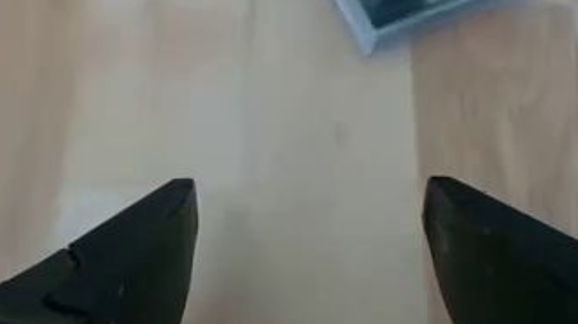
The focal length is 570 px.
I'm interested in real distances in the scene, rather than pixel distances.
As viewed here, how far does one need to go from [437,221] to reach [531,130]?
2.84 inches

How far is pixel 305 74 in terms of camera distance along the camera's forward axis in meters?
0.16

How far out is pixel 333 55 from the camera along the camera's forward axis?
0.16 meters

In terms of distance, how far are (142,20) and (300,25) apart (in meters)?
0.05

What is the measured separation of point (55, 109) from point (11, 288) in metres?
0.10

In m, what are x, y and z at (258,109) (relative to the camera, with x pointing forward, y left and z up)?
(0.155, 0.009, 0.015)

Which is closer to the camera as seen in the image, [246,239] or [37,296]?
[37,296]

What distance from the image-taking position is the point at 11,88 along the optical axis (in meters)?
0.15

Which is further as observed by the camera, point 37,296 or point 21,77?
point 21,77

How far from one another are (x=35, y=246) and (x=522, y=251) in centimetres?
11.4

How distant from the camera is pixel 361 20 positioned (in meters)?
0.16

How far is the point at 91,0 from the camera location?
16.1 centimetres

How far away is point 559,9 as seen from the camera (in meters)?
0.17

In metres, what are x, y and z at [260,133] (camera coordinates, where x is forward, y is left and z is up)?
(0.153, 0.008, 0.008)

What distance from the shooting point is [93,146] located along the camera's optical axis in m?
0.15

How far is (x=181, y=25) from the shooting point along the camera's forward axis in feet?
0.53

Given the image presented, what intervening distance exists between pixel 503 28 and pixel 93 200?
0.413 ft

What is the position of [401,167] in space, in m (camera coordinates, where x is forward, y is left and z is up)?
(0.153, -0.030, -0.001)

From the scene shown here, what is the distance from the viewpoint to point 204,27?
0.527 ft

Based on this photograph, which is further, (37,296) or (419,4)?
(419,4)

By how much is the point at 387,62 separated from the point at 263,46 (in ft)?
0.12
